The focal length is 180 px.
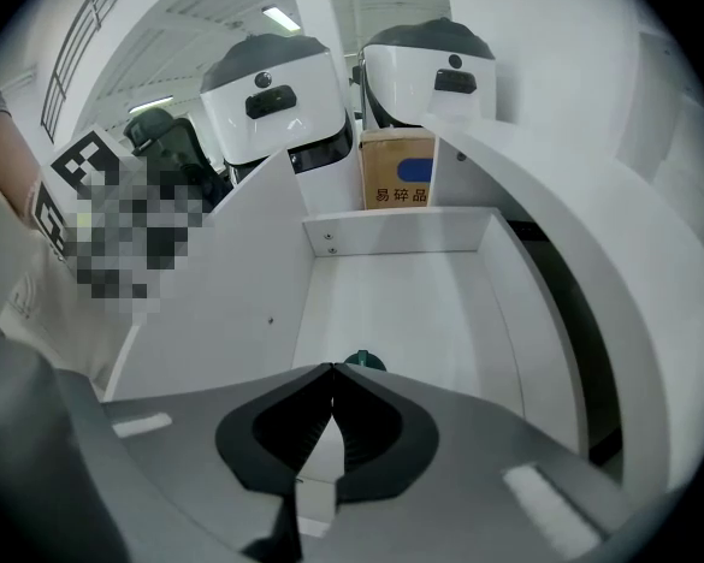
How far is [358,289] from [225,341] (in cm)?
19.8

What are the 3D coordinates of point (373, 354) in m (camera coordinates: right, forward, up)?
(0.028, 0.220, -0.091)

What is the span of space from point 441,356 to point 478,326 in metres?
0.07

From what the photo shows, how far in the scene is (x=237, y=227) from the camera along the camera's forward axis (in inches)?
4.98

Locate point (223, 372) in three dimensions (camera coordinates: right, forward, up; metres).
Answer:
(-0.090, 0.104, -0.066)

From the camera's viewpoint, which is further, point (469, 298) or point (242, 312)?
point (469, 298)

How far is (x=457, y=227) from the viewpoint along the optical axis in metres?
0.26

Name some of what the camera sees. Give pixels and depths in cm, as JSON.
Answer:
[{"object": "drawer floor", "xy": [412, 312], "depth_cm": 24.6}]

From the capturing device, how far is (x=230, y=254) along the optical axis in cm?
11.9

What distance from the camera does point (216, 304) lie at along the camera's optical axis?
0.343ft

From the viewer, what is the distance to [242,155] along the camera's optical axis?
1.655 feet

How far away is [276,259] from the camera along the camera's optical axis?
0.19 meters

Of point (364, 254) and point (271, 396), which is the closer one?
point (271, 396)

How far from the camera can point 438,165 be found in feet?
0.67

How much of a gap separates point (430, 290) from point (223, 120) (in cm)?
79.2

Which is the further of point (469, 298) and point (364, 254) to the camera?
point (364, 254)

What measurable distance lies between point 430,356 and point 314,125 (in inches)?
28.54

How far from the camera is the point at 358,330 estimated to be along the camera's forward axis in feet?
0.79
